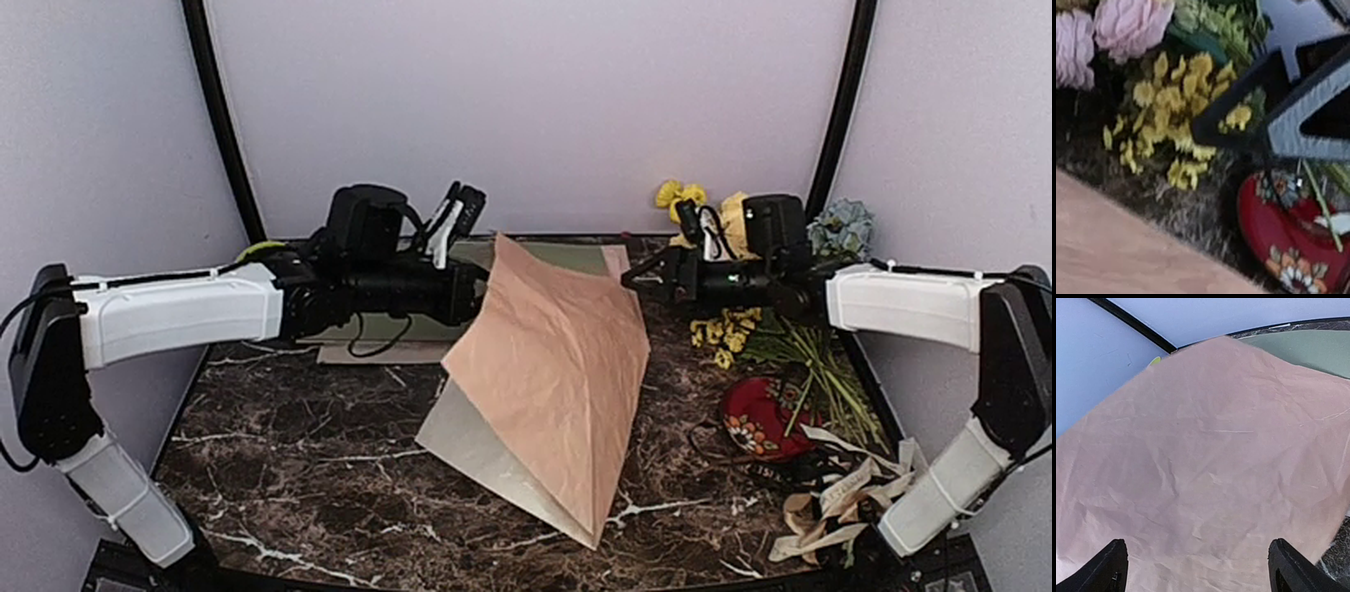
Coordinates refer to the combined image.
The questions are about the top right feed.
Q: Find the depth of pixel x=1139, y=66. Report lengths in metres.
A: around 0.461 m
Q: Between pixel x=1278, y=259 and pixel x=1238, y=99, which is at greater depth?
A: pixel x=1278, y=259
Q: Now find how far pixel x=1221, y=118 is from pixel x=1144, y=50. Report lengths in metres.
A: around 0.188 m
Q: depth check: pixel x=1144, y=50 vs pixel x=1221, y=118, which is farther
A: pixel x=1144, y=50
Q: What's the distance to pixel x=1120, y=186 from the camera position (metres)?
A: around 0.444 m
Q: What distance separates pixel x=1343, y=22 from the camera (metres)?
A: around 0.264 m
